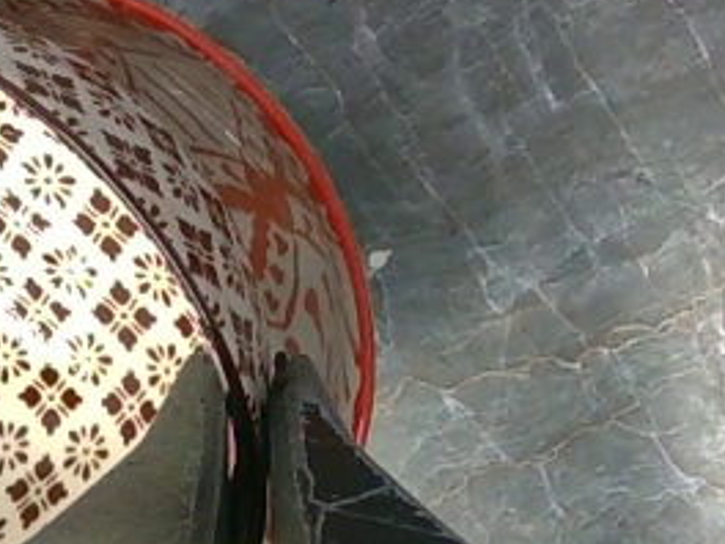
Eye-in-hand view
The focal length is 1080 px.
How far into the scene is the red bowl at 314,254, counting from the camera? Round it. Approx. 16 cm
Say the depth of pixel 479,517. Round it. Approx. 23 cm
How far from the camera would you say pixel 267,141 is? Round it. Approx. 16 cm
